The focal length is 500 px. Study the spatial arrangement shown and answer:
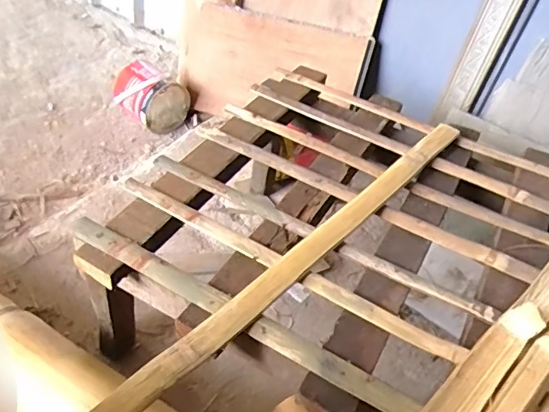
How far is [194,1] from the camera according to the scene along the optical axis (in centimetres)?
143.6

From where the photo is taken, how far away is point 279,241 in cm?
69.2

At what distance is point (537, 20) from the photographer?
3.553 feet

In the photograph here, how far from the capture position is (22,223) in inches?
42.70

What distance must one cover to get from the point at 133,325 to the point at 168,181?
0.30 m

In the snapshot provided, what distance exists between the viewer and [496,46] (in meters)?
1.13

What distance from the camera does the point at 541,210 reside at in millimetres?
787

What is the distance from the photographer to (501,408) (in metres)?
0.52

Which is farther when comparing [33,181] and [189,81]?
[189,81]

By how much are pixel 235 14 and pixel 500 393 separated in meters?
1.13

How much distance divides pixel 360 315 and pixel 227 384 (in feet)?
1.19

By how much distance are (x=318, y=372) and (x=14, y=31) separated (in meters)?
1.70

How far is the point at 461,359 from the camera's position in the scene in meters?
0.57

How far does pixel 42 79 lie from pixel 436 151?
4.180 ft

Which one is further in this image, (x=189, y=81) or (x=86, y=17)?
(x=86, y=17)

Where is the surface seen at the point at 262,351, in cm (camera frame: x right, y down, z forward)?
(-1.5, 18.0, 61.1)

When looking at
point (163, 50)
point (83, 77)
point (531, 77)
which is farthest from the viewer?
point (163, 50)

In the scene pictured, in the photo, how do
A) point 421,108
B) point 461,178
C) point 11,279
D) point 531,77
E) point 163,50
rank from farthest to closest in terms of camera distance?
1. point 163,50
2. point 421,108
3. point 531,77
4. point 11,279
5. point 461,178

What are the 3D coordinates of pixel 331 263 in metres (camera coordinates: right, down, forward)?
(0.123, 0.125, 1.085)

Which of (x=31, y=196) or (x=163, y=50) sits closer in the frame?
(x=31, y=196)

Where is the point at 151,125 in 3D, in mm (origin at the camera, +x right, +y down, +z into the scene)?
(-352, -228, 1394)

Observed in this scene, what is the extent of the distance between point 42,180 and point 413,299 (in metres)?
0.91

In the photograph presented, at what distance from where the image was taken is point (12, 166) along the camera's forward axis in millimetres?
1253
